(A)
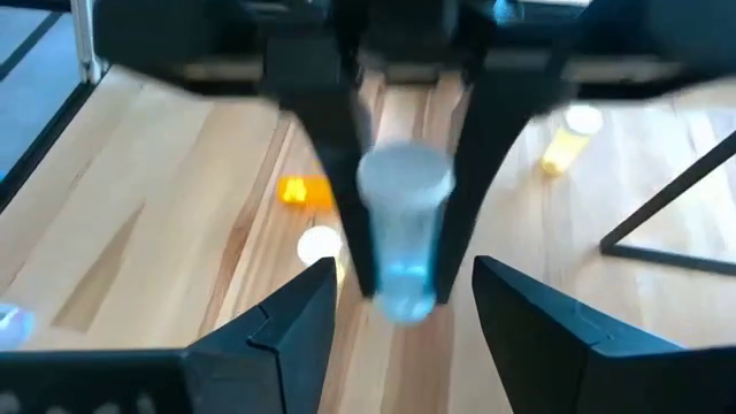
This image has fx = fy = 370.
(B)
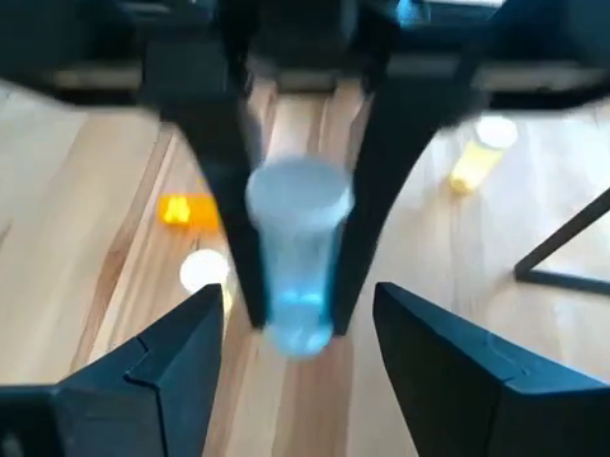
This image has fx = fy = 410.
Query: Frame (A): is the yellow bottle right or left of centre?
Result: right
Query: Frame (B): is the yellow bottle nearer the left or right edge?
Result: right
